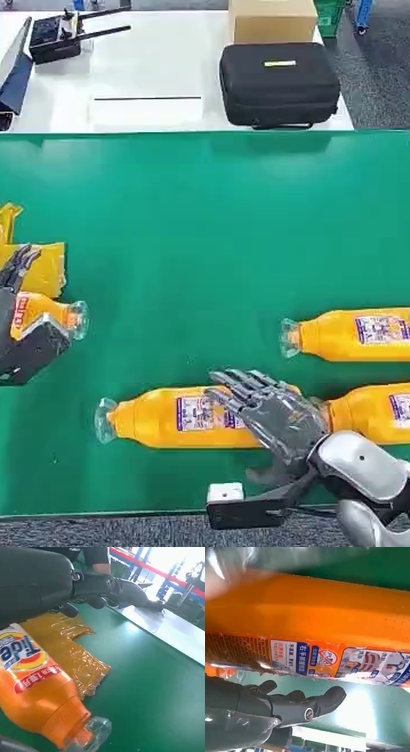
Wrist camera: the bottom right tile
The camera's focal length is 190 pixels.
Pixel (362,633) appears at a camera distance of 11.6 centimetres.
Checking pixel (282,741) against pixel (403,619), the farther from the camera turns out to be pixel (282,741).
From where the picture was taken, pixel (337,610) is about 11.2 centimetres away.
The distance from pixel (337,610) to pixel (403,619) is 4.0 centimetres.
